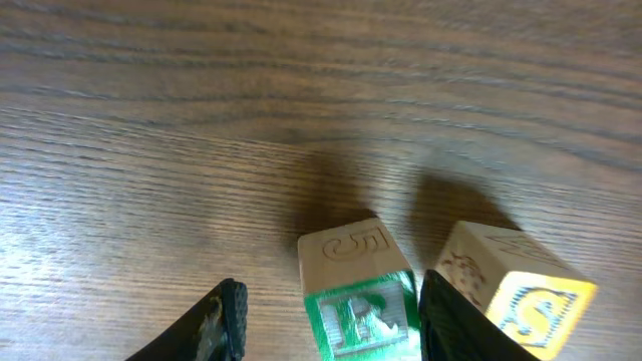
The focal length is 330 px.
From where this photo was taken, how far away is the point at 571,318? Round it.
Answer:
Approx. 10 centimeters.
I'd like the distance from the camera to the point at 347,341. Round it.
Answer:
Approx. 8 centimeters.
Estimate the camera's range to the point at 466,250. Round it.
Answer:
Approx. 11 centimeters.
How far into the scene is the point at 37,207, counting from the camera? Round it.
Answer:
Approx. 10 centimeters.
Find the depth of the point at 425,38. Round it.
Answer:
Approx. 10 centimeters.
